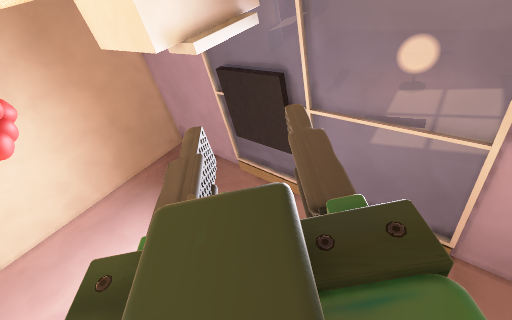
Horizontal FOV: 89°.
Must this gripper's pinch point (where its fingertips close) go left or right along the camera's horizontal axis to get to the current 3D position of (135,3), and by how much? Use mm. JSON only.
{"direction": "left", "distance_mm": 345}

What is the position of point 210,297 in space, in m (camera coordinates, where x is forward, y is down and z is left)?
(0.040, 0.021, 0.007)

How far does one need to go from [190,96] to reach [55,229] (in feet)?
6.917

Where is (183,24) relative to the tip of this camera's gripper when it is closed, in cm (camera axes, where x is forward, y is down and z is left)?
(72.8, -44.3, 24.0)

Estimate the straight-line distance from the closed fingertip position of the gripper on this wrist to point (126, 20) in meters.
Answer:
0.910

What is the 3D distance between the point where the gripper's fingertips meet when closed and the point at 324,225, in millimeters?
95

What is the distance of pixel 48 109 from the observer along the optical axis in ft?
8.411

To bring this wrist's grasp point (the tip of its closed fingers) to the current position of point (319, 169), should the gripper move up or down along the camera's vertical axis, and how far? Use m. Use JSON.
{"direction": "down", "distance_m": 0.018}

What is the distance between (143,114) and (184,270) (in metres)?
3.573

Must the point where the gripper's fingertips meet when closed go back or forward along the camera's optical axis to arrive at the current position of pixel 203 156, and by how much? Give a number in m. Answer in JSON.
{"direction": "back", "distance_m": 0.028}

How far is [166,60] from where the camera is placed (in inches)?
109.54

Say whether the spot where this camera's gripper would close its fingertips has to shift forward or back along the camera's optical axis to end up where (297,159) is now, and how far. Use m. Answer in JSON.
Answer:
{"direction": "back", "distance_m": 0.047}

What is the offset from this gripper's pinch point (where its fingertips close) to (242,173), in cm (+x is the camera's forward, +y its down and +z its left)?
(284.0, 16.9, 15.0)

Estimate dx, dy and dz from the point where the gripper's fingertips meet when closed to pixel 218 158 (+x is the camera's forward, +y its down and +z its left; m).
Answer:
(3.163, -0.004, 0.470)

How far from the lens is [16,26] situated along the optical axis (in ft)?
7.345

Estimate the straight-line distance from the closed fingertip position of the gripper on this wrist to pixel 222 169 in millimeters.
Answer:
3004

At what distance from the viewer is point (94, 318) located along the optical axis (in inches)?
2.55

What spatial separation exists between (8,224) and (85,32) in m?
2.047

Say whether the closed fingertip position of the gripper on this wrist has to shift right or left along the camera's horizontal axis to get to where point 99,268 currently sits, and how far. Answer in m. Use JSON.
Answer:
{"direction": "left", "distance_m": 0.041}

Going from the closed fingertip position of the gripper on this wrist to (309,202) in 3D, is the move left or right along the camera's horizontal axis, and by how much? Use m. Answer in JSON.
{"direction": "right", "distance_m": 0.023}
